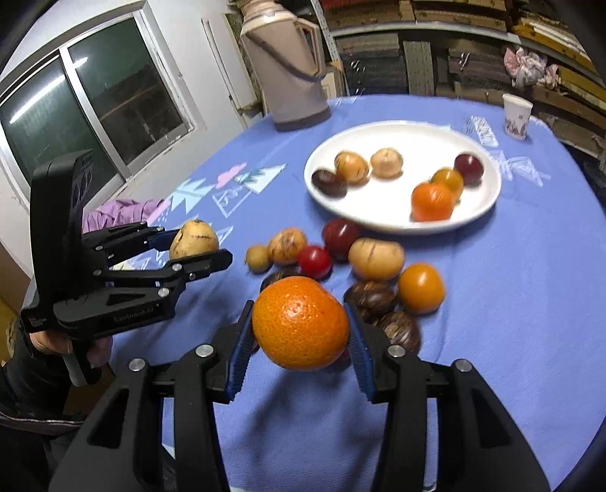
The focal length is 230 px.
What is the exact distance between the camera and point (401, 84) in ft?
3.433

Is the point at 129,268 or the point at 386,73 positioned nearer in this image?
the point at 129,268

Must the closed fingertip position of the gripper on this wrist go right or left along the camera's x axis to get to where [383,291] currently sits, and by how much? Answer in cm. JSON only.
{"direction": "right", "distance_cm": 6.0}

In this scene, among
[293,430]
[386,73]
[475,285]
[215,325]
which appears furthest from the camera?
[386,73]

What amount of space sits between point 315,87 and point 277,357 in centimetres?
58.3

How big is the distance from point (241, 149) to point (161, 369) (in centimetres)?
57.3

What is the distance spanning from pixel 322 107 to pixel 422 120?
25.1 centimetres

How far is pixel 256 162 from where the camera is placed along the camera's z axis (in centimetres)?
45.6

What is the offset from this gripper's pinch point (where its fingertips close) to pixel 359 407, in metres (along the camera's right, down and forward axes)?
(0.041, 0.075, 0.002)

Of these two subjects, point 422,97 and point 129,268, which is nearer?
point 129,268

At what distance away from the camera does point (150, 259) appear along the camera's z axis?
1.100 feet

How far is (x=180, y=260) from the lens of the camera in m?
0.150

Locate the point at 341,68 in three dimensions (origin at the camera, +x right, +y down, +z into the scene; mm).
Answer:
(262, -1121, 1107)

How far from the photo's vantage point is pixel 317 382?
154 mm

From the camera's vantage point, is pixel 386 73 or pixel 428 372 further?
pixel 386 73

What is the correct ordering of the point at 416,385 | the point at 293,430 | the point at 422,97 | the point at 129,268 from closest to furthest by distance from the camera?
1. the point at 416,385
2. the point at 293,430
3. the point at 129,268
4. the point at 422,97

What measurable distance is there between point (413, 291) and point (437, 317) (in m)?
0.037

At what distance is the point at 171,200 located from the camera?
453mm

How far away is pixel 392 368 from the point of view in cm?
6.8

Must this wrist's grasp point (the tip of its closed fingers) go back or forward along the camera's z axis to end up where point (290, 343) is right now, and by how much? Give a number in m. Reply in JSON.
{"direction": "back", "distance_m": 0.040}

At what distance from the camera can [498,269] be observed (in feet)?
0.516

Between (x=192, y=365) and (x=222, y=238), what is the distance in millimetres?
264

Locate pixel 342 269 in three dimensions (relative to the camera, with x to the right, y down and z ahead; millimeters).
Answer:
(41, 19, 219)

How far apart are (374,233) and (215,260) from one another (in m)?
0.159

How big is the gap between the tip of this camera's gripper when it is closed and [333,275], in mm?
94

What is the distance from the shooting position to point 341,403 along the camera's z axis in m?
0.138

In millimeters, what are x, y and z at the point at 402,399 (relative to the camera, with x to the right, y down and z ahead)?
(29, 43, 51)
